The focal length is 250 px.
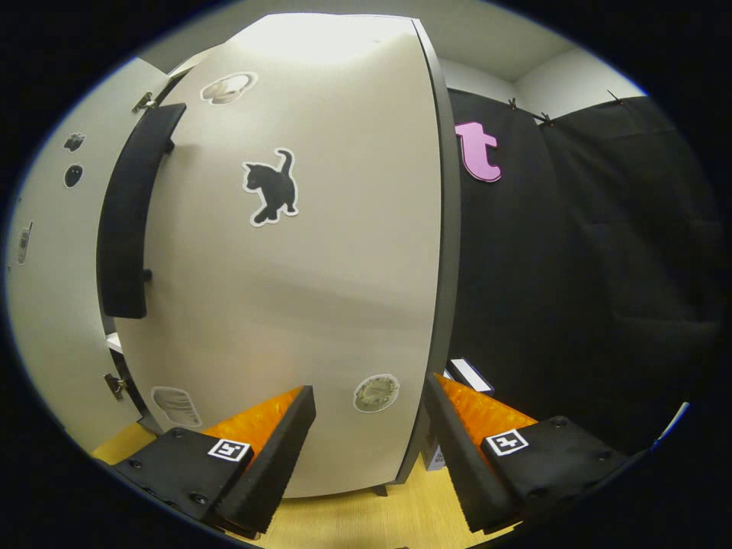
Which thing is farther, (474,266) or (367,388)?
(474,266)

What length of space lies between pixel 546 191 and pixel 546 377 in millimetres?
850

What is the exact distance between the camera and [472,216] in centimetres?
73.7

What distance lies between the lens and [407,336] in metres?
0.209

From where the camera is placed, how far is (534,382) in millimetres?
736

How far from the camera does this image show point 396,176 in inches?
7.53

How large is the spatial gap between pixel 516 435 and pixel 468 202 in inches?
31.89

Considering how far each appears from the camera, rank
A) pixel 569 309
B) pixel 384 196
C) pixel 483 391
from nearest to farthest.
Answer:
pixel 384 196
pixel 483 391
pixel 569 309

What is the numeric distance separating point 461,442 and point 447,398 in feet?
0.133

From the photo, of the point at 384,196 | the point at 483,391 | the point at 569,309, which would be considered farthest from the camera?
the point at 569,309

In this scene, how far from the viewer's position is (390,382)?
210 millimetres

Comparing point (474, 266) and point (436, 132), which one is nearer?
point (436, 132)

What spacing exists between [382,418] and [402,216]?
0.741ft

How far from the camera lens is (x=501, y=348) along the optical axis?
29.29 inches

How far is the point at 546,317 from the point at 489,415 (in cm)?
90.7

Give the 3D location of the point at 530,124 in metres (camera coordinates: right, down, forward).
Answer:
(0.770, -0.801, 0.730)

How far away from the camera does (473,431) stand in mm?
74

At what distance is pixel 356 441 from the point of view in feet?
0.680

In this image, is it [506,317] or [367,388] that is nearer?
[367,388]

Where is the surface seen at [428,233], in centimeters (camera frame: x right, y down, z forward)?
(5.4, -4.0, 20.5)

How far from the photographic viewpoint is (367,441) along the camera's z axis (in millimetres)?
211

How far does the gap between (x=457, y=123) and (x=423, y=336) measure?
3.083 feet

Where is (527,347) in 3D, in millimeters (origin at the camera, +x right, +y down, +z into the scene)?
(610, 306, 737)
